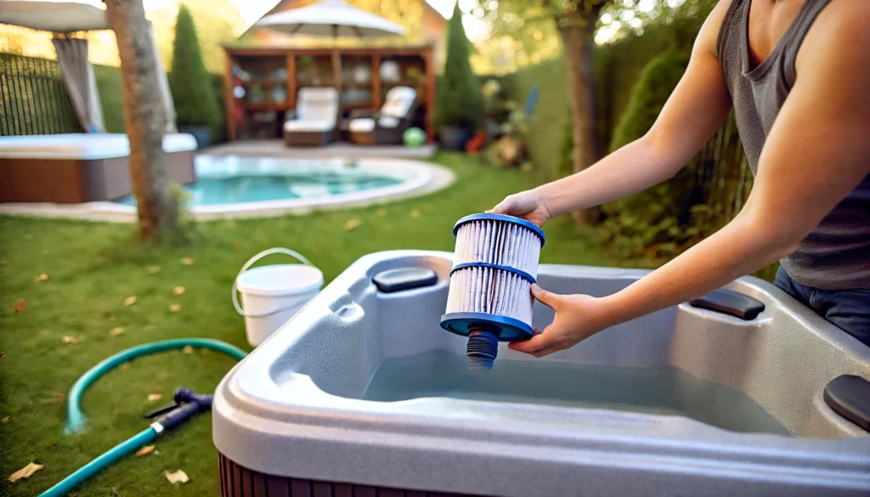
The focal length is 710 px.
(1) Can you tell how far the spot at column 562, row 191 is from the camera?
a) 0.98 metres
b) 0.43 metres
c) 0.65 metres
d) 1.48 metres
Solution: d
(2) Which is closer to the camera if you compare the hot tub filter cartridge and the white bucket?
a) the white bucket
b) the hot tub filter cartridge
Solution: b
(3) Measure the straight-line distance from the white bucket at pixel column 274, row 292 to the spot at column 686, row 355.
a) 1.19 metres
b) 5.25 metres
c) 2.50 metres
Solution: a
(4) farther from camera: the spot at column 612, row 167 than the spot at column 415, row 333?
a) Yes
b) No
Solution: b
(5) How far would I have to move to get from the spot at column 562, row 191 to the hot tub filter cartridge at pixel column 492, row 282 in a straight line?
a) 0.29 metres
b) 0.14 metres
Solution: a
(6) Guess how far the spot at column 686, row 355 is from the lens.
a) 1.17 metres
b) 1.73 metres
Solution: b
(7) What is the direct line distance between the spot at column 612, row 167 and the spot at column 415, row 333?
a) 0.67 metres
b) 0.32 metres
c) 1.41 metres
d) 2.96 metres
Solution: a
